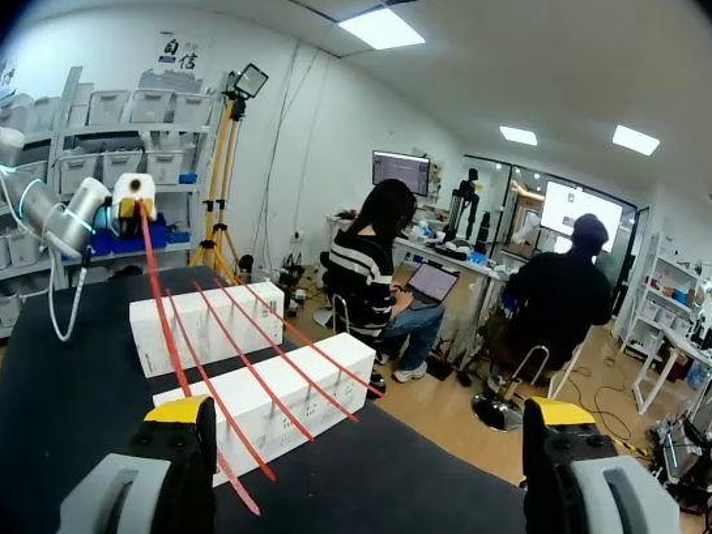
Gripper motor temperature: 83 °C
Please compute the straight-line distance between the tape at pixel 208,387 and point 382,400.
Answer:
4.5ft
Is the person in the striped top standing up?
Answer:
No, the person in the striped top is sitting down.
Depth-wise, how much farther is point 485,231 than the tape at pixel 208,387?
Answer:
14.1ft
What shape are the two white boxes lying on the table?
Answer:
They are long and rectangular.
What is the distance between the camera and point 444,75?
Answer:
8.4ft
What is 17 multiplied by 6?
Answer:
17 multiplied by 6 is 102.
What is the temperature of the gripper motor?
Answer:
The gripper motor temperature is 83 °C.
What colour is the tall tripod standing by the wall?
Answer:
Yellow
How much extra depth does point 400,236 have over point 382,400?
Answer:
2.3ft
